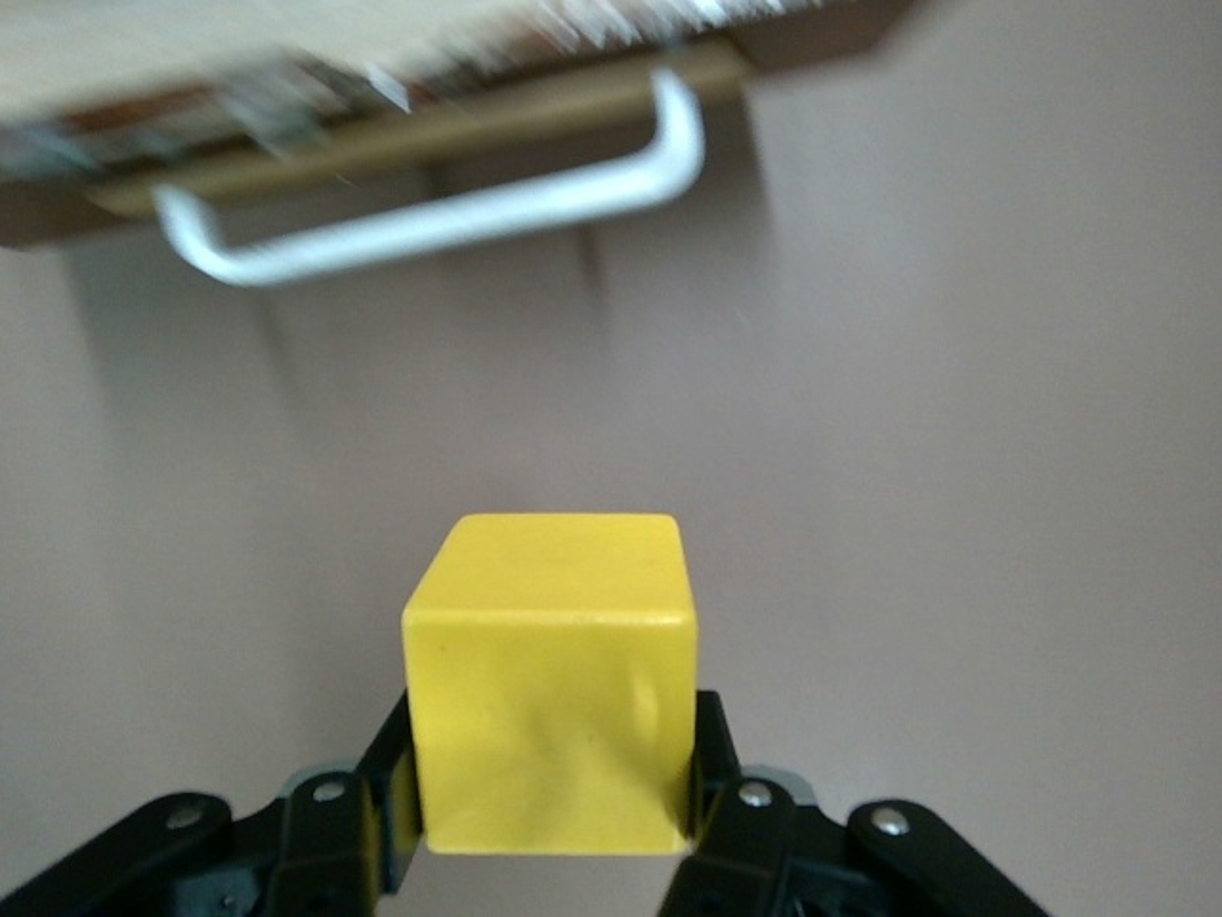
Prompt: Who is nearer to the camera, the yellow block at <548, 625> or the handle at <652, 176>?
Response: yellow block

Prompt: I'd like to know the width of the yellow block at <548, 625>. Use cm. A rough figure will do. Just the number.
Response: 5

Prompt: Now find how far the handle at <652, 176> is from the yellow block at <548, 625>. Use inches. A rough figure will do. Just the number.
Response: 7

